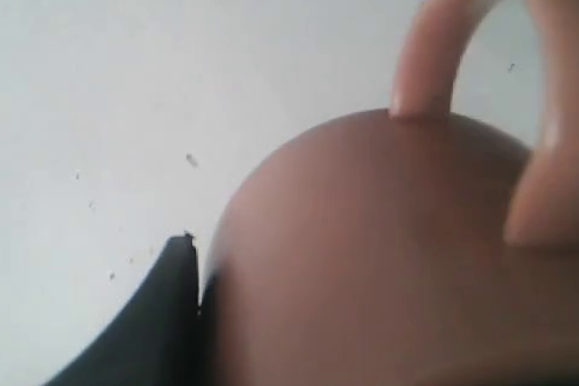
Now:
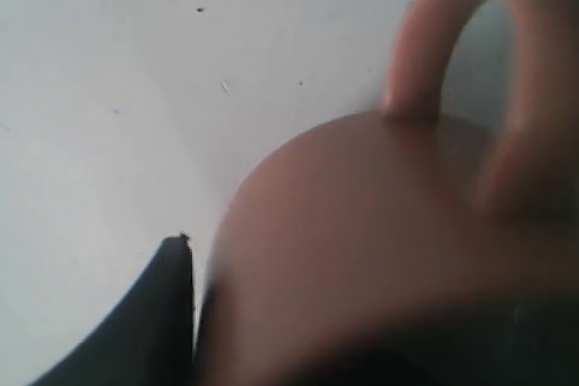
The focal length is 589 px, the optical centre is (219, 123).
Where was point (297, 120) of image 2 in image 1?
[255, 17]
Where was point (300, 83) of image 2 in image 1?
out of view
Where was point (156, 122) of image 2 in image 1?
[180, 23]
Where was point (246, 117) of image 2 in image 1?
[229, 17]
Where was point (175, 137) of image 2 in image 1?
[190, 30]
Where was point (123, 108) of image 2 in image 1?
[162, 17]
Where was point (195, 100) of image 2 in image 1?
[201, 10]
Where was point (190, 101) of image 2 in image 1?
[199, 11]
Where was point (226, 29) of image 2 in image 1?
out of view
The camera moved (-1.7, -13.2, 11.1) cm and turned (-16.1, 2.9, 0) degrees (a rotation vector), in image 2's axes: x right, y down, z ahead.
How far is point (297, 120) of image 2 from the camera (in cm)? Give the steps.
Same point in image 1: (255, 17)
Lens distortion: small
Corrected for the turn = (255, 17) rotated by (16.1, -2.9, 0) degrees = (227, -168)
Parallax in y = -168 - 120 = -288 px
Pixels from centre = -168 - 123 = -291 px
Depth = (focal length * move down - pixels from centre * move ahead) / parallax = (589 * (-13.2) - (-291) * 11.1) / (-288) = (-7774.8 - (-3230.1)) / (-288) = -4544.7 / (-288) = 15.8 cm
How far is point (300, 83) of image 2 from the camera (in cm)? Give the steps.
Same point in image 1: out of view, so can't triangulate
Depth ≈ 15.8 cm
